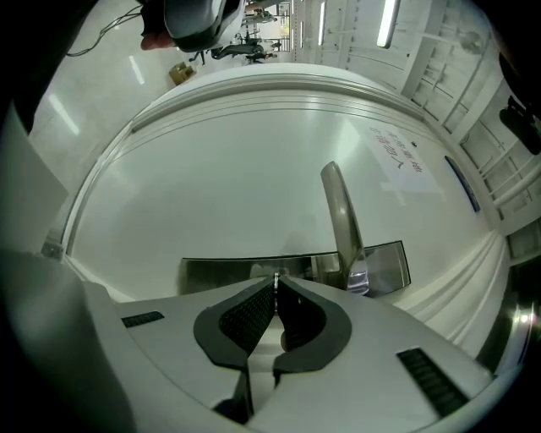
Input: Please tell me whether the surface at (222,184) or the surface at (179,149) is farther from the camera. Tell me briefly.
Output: The farther one is the surface at (179,149).
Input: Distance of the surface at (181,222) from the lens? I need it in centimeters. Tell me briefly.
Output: Somewhere near 18.8 centimetres.
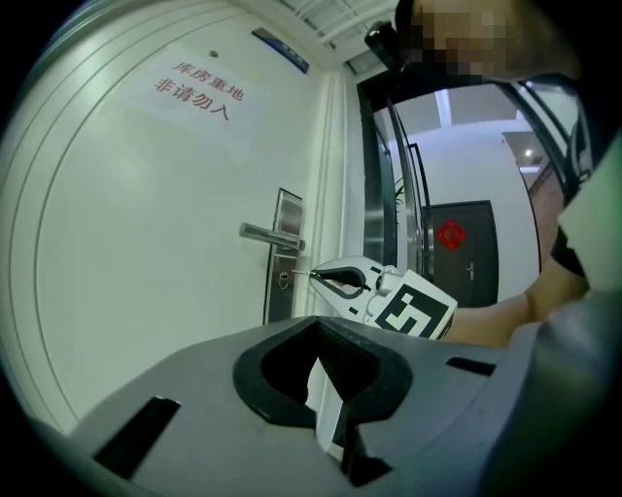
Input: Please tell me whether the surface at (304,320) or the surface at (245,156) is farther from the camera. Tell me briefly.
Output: The farther one is the surface at (245,156).
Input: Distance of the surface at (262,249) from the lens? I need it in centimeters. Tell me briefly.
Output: Somewhere near 29.7 centimetres.
